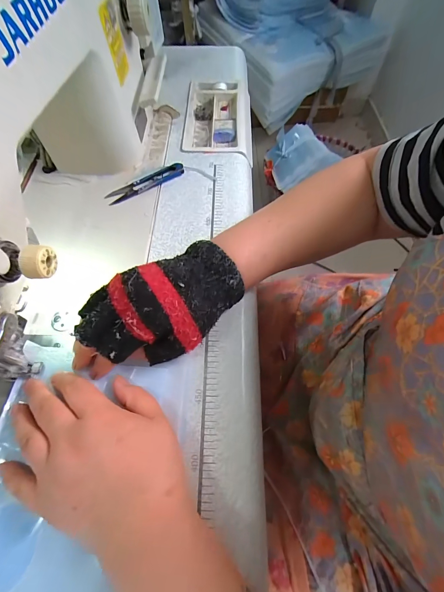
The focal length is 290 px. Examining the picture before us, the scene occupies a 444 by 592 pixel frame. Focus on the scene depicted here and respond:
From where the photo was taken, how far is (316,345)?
0.436m

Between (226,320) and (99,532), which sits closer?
(99,532)

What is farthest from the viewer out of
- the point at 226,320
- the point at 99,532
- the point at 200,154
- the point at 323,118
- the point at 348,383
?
the point at 323,118

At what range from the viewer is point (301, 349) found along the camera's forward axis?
44.7 centimetres

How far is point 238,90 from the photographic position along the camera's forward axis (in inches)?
18.12

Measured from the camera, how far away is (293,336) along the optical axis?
0.443 metres

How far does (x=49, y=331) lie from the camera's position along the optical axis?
28.2 cm

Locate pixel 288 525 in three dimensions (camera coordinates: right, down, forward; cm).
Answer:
(7.5, 26.1, 33.3)

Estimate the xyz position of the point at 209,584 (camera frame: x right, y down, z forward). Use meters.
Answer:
(-0.007, 0.155, 0.157)

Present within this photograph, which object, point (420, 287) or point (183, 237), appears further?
point (183, 237)

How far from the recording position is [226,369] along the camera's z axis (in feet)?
0.872

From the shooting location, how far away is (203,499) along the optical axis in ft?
0.712

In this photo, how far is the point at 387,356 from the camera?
0.251 meters

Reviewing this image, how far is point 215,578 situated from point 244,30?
173.7 centimetres

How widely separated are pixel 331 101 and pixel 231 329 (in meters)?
1.637

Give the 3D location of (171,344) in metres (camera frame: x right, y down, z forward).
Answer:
(-0.041, 0.039, 0.238)

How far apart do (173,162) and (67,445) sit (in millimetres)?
346

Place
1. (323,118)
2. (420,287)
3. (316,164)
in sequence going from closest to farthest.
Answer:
(420,287) → (316,164) → (323,118)

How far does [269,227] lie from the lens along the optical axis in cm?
28.3

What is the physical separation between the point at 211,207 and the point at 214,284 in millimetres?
147

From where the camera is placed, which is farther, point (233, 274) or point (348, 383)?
point (348, 383)

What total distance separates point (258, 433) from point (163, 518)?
0.099m

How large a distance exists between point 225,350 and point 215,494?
11.2 cm
